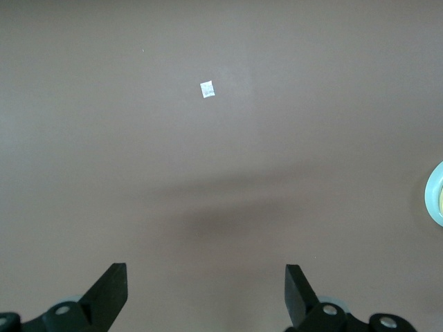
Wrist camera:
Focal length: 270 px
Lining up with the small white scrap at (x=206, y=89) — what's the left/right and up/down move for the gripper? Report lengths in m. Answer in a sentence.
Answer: You point straight at the small white scrap at (x=206, y=89) after moving 0.025 m left and 0.190 m up.
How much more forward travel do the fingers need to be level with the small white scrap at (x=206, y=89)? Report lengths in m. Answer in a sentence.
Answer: The fingertips would draw level with the small white scrap at (x=206, y=89) after a forward move of 0.402 m.
